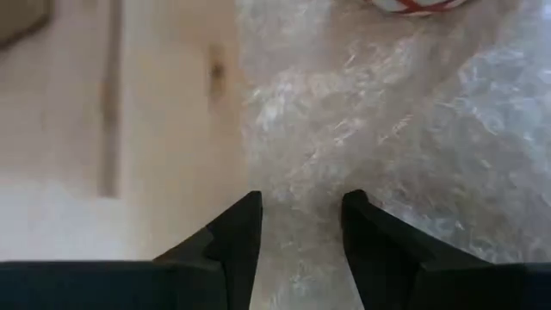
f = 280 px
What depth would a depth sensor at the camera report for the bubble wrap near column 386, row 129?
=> Approximately 9.6 centimetres
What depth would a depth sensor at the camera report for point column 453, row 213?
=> Approximately 9.0 centimetres
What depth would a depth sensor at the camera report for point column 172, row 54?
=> Approximately 12.0 centimetres
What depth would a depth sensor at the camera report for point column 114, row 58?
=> Approximately 12.8 centimetres
